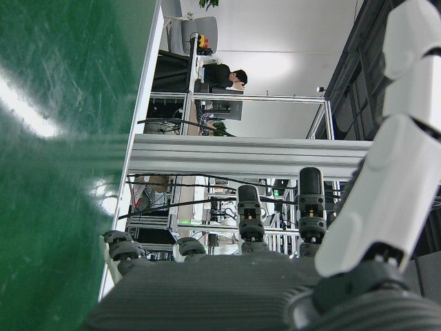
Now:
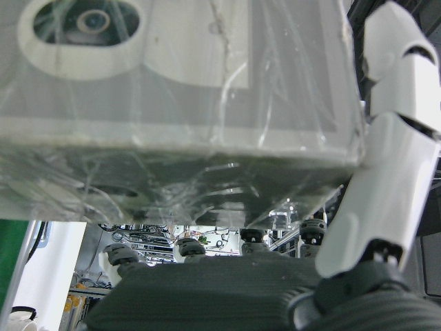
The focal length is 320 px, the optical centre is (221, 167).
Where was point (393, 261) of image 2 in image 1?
on the gripper
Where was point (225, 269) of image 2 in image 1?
on the gripper
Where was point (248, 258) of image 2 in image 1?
on the gripper
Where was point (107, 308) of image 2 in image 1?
on the gripper
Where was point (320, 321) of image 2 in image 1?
on the gripper
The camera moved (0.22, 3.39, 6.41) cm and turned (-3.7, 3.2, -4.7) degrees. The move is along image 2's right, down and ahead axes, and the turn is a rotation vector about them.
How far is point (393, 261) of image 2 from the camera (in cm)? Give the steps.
In image 1: it moves with the camera, so can't triangulate
Depth ≈ 9.3 cm
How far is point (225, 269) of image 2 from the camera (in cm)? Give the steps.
In image 1: it moves with the camera, so can't triangulate
Depth ≈ 11.6 cm
